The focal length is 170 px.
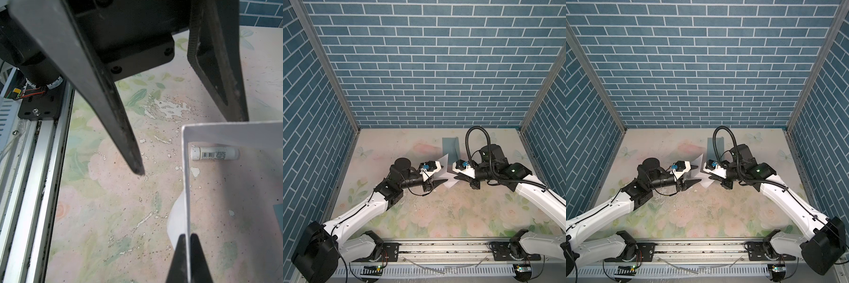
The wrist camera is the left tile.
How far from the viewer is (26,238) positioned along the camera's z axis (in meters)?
0.32

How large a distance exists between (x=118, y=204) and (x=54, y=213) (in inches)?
4.33

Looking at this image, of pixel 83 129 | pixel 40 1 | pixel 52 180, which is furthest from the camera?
pixel 83 129

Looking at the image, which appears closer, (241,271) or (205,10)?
(205,10)

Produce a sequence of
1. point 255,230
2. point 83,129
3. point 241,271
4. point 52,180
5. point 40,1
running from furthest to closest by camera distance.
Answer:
point 83,129, point 52,180, point 255,230, point 241,271, point 40,1

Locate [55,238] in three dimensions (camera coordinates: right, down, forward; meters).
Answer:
(-0.129, 0.144, 0.315)

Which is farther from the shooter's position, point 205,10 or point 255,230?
point 255,230

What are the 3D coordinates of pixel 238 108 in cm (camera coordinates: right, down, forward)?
(5.1, -1.6, 8.1)

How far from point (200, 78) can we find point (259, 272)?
319 millimetres

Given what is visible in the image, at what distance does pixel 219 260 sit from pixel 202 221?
0.06 meters

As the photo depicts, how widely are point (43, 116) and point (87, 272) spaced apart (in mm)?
287

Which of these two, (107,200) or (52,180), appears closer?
(107,200)

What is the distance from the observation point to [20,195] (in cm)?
35.9

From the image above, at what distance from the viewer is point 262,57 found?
0.47 metres

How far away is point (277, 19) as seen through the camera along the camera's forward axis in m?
0.57

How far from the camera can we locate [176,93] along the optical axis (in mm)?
428

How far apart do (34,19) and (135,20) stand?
0.162ft

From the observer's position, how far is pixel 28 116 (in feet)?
1.36

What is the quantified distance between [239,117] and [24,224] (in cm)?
36.6

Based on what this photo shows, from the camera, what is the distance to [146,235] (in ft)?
0.97

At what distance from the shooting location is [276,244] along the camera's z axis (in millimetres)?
257

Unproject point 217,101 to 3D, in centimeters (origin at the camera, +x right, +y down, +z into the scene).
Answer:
(4.9, -2.4, 10.2)

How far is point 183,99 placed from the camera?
41.8cm
